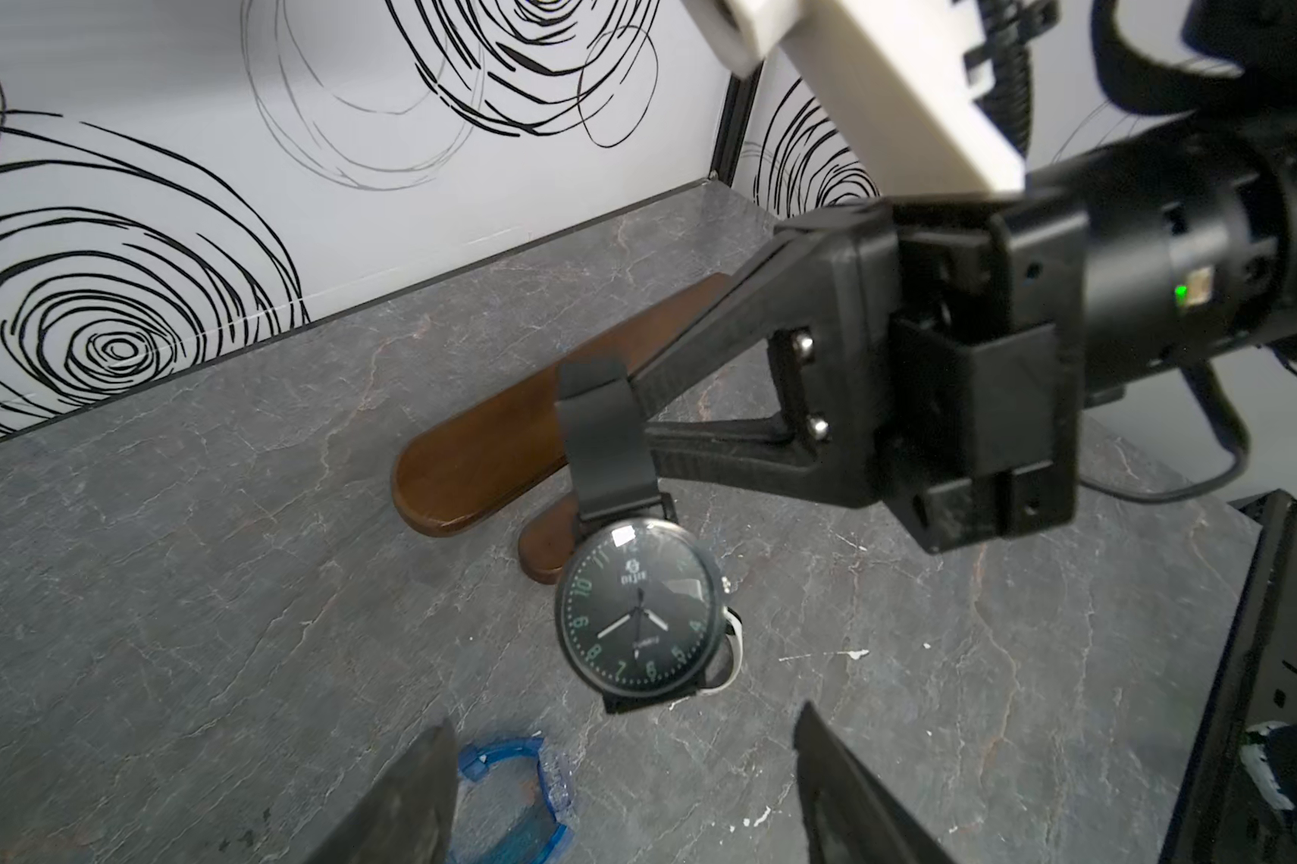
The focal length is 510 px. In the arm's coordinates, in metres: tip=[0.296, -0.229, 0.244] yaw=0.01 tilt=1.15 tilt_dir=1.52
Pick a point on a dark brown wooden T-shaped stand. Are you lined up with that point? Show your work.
Dark brown wooden T-shaped stand: pixel (482, 464)
Where the gripper would land if lowered straight down: (572, 848)
Offset right in the picture: about -0.056 m
Offset up in the picture: about 0.128 m
Picture right, in the arm's axes = (cos(yaw), sin(yaw)) = (cos(0.01), sin(0.01)) = (1.000, 0.010)
Picture up, in the arm's axes = (-sin(yaw), cos(yaw)) = (-0.010, 1.000)
Move = offset right * picture right + offset up * picture up = -0.056 * (1.000, 0.010) + 0.128 * (-0.010, 1.000) = (-0.057, 0.127) m
New position = tip + move = (0.296, -0.229) + (-0.057, 0.127) = (0.239, -0.102) m
Distance to move = sqrt((-0.057)^2 + 0.127^2) = 0.139 m
Lined up (within 0.02 m)? 0.139 >= 0.02, so no
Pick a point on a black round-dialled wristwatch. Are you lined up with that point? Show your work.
Black round-dialled wristwatch: pixel (637, 615)
Where the gripper would land if lowered straight down: (572, 848)
Offset right in the picture: about 0.003 m
Offset up in the picture: about 0.025 m
Picture right, in the arm's axes = (cos(yaw), sin(yaw)) = (cos(0.01), sin(0.01)) = (1.000, 0.010)
Picture up, in the arm's axes = (-sin(yaw), cos(yaw)) = (-0.010, 1.000)
Move = offset right * picture right + offset up * picture up = 0.003 * (1.000, 0.010) + 0.025 * (-0.010, 1.000) = (0.003, 0.025) m
New position = tip + move = (0.296, -0.229) + (0.003, 0.025) = (0.299, -0.204) m
Distance to move = sqrt(0.003^2 + 0.025^2) = 0.025 m
Lined up (within 0.02 m)? 0.025 >= 0.02, so no
